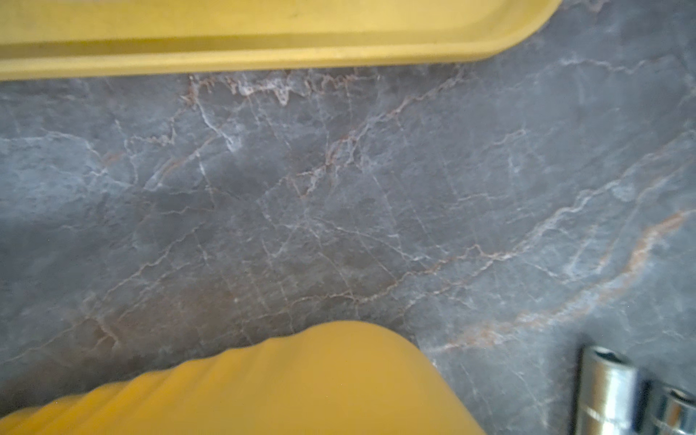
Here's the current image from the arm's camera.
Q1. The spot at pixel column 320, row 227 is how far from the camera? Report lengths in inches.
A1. 3.8

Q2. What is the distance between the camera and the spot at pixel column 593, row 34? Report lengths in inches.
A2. 3.8

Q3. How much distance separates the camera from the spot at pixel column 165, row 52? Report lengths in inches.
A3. 3.3

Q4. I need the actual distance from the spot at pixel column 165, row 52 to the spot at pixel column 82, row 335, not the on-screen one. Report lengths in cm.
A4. 10.5

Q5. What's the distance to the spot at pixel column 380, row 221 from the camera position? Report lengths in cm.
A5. 9.8

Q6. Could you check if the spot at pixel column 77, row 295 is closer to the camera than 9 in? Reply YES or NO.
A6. YES

